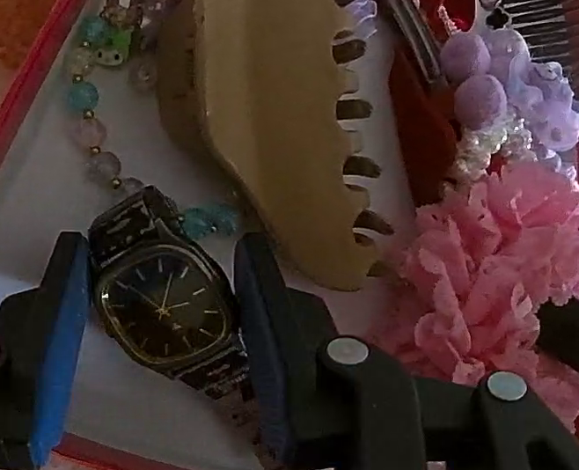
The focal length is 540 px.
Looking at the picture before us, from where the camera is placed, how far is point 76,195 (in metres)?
0.124

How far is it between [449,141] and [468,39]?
3.3cm

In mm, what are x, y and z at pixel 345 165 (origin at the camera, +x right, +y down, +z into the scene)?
(14, -17, 136)

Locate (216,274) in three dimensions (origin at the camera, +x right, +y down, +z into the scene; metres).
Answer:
(-0.016, 0.009, 0.117)

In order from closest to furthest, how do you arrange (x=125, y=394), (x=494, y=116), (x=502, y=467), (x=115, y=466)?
(x=502, y=467), (x=115, y=466), (x=125, y=394), (x=494, y=116)

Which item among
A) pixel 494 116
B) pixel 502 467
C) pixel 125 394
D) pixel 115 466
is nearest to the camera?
pixel 502 467

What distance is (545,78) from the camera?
166 millimetres

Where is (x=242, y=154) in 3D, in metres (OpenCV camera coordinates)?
(-0.011, -0.018, 0.121)

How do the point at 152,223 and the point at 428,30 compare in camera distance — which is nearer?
the point at 152,223

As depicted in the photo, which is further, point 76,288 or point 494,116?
point 494,116

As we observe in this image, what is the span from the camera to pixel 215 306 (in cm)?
11.7

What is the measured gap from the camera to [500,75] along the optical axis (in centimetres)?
16.0

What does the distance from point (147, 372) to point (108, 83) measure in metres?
0.075

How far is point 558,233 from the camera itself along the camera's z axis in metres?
0.140

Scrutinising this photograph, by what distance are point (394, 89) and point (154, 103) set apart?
3.36 inches

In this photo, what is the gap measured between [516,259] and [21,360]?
4.77 inches

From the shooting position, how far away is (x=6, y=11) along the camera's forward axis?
0.124 m

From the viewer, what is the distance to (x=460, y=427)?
7.9 centimetres

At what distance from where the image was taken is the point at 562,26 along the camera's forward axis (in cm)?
20.8

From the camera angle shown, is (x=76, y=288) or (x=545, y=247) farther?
(x=545, y=247)

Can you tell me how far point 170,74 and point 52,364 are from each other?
0.078m

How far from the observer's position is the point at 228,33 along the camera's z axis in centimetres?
11.2

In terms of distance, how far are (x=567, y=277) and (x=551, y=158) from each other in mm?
60
